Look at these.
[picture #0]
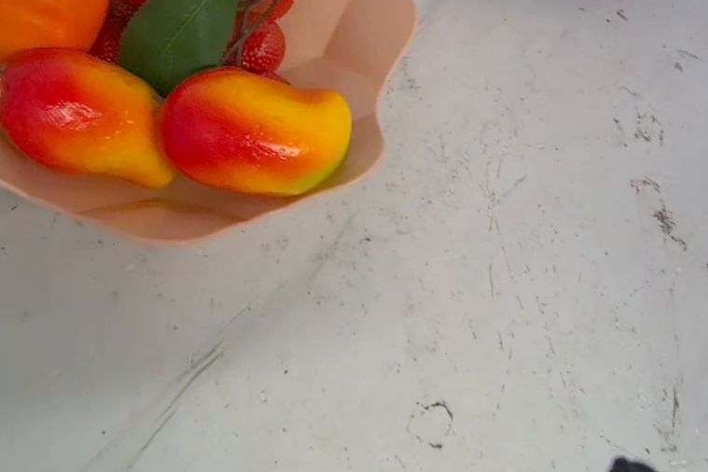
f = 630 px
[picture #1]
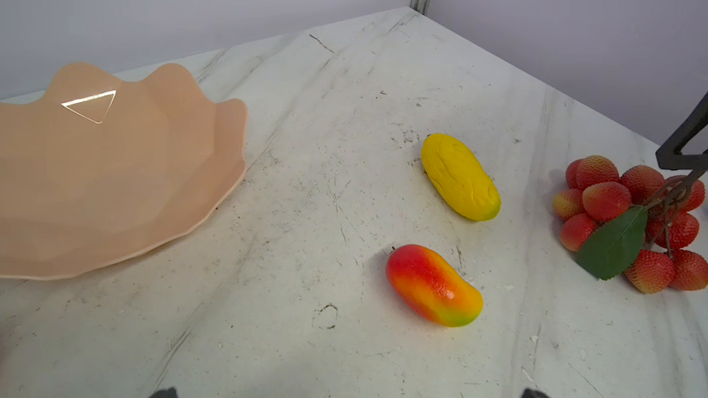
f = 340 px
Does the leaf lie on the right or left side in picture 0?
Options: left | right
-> left
